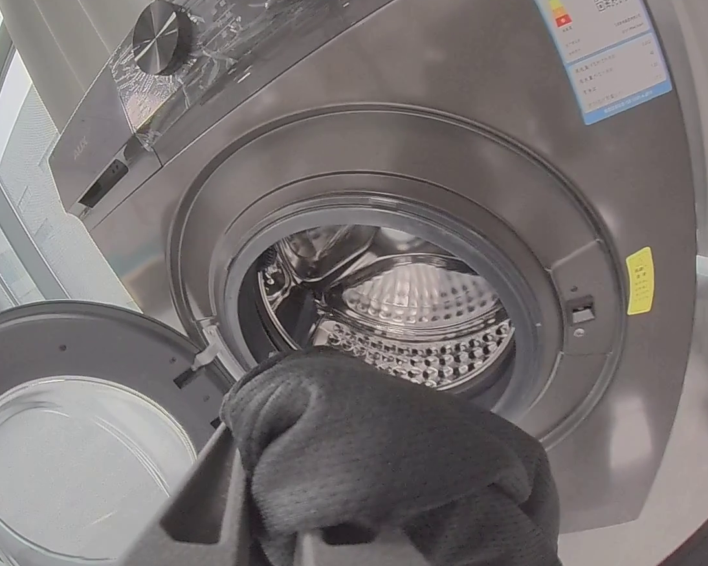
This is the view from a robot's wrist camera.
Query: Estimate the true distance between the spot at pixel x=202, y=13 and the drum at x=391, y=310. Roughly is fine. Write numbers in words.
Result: fifty-six centimetres
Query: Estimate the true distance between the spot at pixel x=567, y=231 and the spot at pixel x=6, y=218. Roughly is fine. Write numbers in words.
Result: two hundred ninety-six centimetres
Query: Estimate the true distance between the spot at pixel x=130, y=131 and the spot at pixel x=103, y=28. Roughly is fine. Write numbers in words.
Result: eighty-two centimetres
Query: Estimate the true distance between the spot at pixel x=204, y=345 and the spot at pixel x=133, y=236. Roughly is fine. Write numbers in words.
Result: seventeen centimetres
